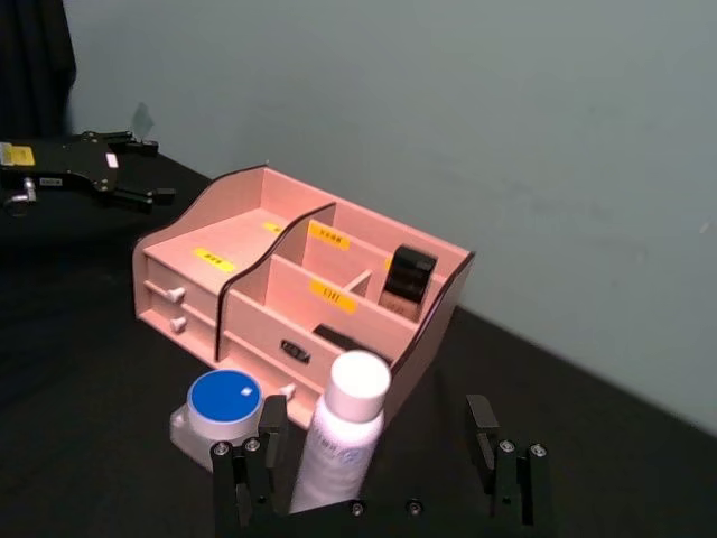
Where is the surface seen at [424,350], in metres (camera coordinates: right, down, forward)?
(0.064, 0.075, 0.410)

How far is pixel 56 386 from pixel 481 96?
0.534 m

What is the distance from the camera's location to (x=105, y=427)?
34.8cm

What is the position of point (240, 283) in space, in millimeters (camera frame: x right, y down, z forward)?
(-104, 12, 398)

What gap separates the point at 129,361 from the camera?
409 mm

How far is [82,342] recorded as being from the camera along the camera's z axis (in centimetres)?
41.7

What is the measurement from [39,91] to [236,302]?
86.5 cm

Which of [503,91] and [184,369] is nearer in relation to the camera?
[184,369]

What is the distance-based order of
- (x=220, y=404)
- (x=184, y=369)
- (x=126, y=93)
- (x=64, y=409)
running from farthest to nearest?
1. (x=126, y=93)
2. (x=184, y=369)
3. (x=64, y=409)
4. (x=220, y=404)

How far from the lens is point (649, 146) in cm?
45.9

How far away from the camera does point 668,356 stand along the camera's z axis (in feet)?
1.690

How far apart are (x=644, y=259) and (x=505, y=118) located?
0.744ft

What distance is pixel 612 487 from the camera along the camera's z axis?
40.5cm

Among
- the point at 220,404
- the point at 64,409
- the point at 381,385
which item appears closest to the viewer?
the point at 381,385

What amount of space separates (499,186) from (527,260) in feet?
0.335

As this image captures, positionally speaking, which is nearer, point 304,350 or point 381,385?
point 381,385

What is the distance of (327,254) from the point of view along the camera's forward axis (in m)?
0.466

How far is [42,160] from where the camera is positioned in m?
0.416

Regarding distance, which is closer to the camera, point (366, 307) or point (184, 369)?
point (366, 307)

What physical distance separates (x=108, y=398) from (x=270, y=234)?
231mm

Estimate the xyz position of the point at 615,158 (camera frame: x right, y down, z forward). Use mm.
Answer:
(285, -121, 479)

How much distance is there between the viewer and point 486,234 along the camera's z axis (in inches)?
23.01

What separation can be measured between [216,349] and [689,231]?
50.2 cm
